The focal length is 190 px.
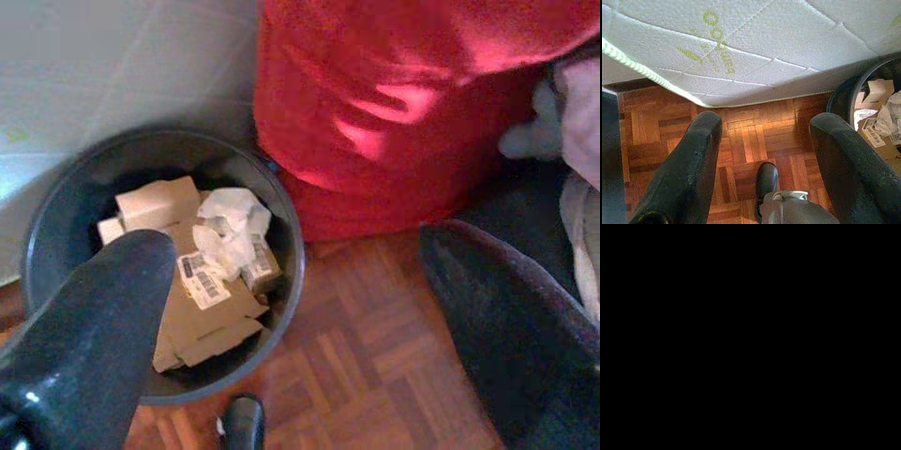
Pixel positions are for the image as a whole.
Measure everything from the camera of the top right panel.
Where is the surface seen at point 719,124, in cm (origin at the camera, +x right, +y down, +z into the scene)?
(-1.7, 0.7, 9.7)

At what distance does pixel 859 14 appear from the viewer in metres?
0.235

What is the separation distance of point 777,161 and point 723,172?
19.0 centimetres

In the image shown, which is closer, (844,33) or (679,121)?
(844,33)

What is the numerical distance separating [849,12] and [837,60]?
0.164 metres

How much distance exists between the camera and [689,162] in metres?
0.062

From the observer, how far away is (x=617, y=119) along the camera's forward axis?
2.267 ft

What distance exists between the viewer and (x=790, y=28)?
0.237 m

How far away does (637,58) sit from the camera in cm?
25.9

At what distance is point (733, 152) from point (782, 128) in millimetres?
190

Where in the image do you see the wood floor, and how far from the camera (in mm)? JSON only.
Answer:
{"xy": [747, 139], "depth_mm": 675}

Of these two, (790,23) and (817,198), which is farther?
(817,198)

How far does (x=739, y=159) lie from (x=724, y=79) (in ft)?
1.207

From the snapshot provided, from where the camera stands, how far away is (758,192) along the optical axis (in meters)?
0.626

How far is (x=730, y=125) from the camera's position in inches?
26.98

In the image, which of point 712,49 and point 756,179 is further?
point 756,179

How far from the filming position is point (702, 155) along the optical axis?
66 millimetres

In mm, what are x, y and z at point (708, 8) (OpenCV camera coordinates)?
(-43, -100, 185)
